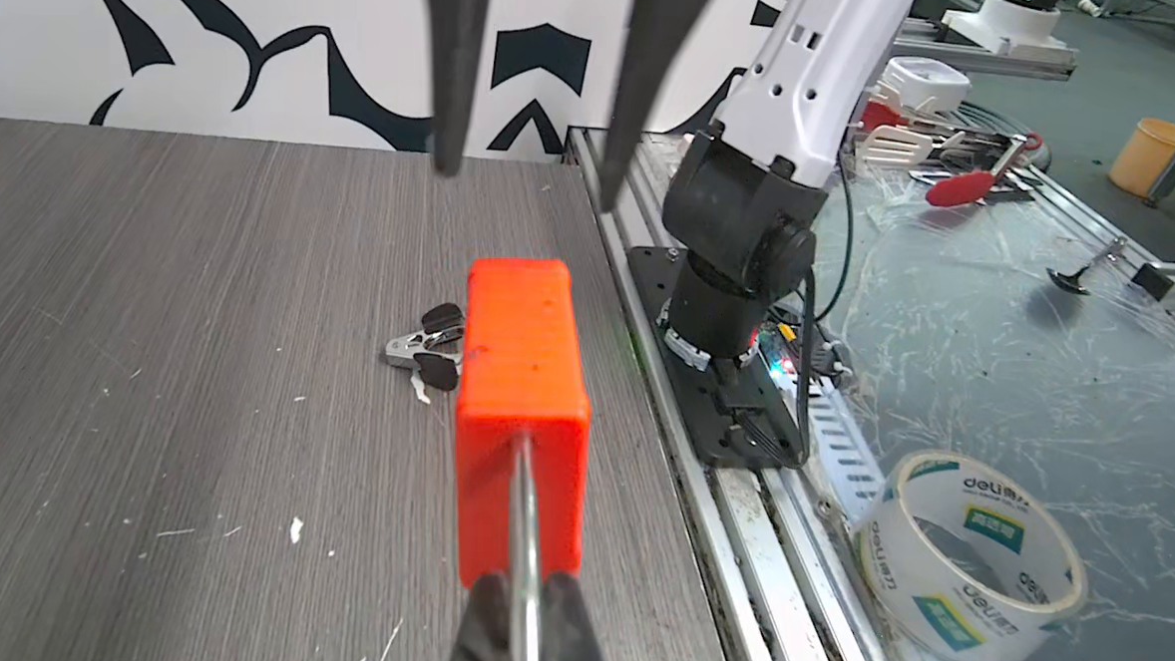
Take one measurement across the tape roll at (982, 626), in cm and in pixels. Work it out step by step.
True size ~ 9.8 cm
Opposite edges: (905, 630), (1027, 494)
Apparent size = sqrt((1027 - 905)**2 + (630 - 494)**2) = 183 px
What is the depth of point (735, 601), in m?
0.342
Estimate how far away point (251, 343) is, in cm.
43.2
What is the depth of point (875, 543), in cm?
34.9
